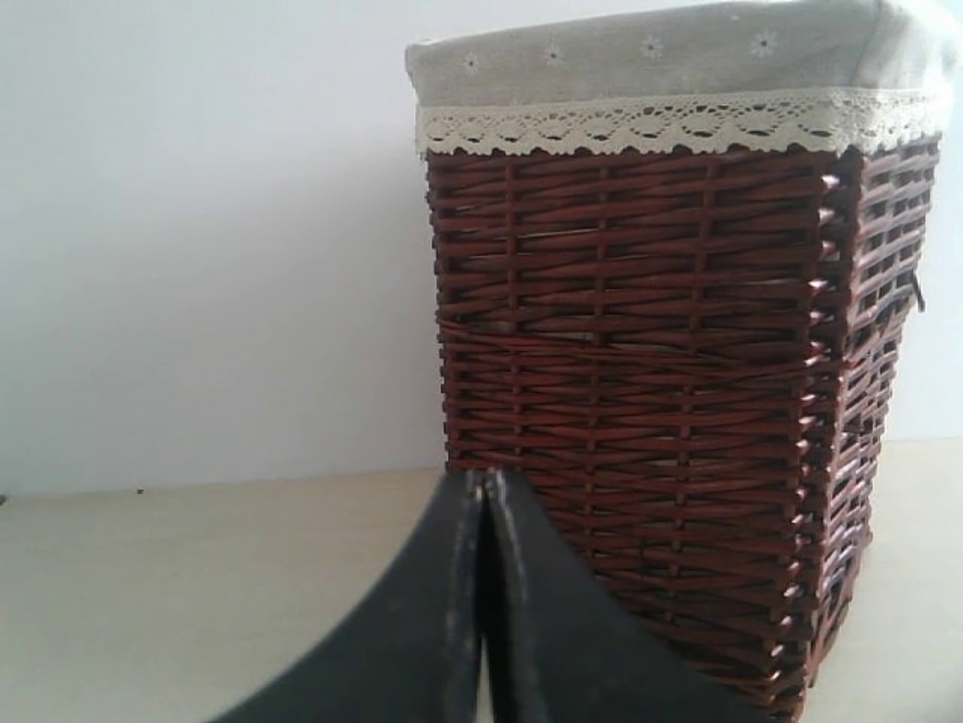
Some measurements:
**Question:** what depth is the dark brown wicker basket at (662, 392) at
(in cm)
**Answer:** About 36.7 cm.

**Question:** what depth is the cloth liner at (662, 51) at
(in cm)
**Answer:** About 32.2 cm.

**Question:** In the wrist-mounted camera's picture, how far above or below the tool's aim does the cloth liner at (662, 51) appear (cm)?
**Answer:** Up by 7.0 cm.

**Question:** Side offset from my fingertips to the dark brown wicker basket at (662, 392) (cm)?
**Answer:** Right by 8.9 cm.

